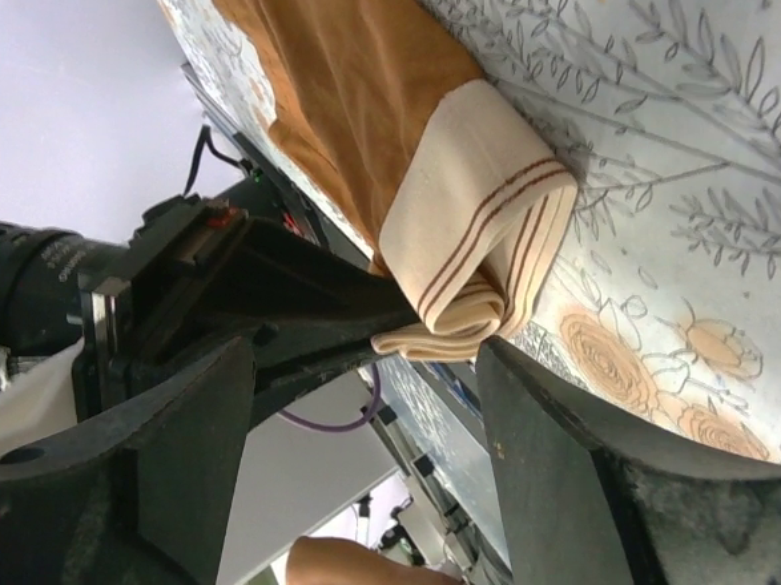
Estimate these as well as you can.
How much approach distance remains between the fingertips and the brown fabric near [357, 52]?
Approx. 0.080 m.

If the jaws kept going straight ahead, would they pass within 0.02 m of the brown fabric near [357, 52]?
No.

